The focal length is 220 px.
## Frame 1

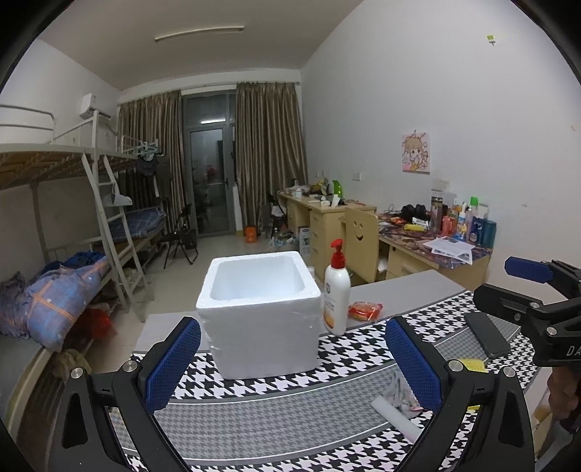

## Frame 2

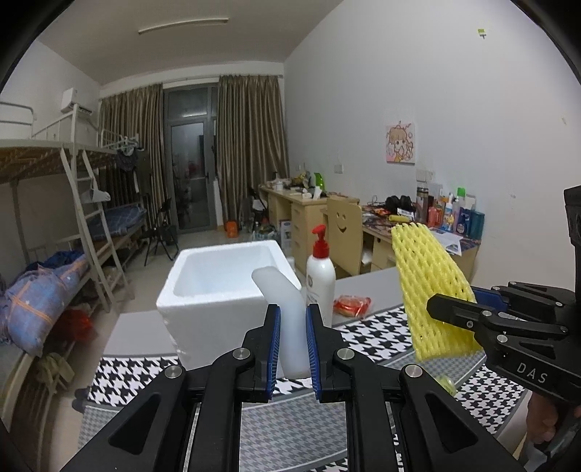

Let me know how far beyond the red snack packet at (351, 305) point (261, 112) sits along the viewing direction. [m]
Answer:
2.77 meters.
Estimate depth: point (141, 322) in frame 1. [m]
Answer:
1.54 meters.
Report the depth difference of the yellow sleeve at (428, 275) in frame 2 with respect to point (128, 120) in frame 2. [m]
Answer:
-2.29 meters.
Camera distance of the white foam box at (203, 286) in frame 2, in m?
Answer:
0.38 meters.
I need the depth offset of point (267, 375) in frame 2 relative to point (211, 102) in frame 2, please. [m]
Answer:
-2.92 meters.
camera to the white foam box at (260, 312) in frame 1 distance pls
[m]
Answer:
0.29 meters.
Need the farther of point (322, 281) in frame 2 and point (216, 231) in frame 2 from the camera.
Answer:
Point (216, 231) in frame 2.
